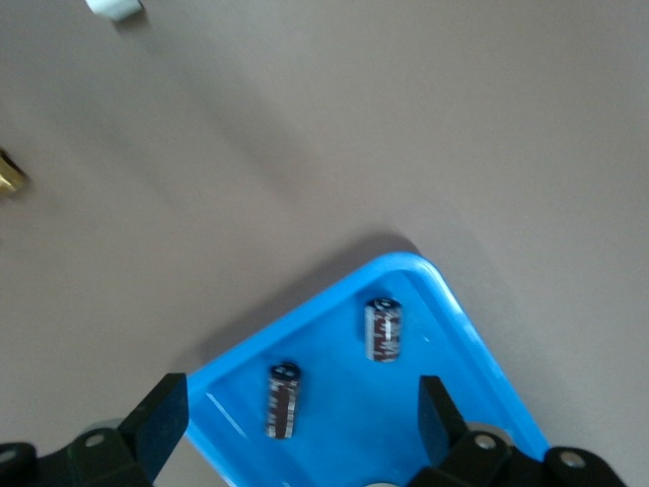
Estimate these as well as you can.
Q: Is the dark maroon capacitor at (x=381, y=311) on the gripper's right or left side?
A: right
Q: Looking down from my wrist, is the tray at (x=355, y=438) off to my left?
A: no
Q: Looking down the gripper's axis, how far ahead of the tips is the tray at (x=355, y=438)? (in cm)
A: about 20.1cm
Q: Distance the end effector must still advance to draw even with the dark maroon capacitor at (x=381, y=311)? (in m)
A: about 0.149m
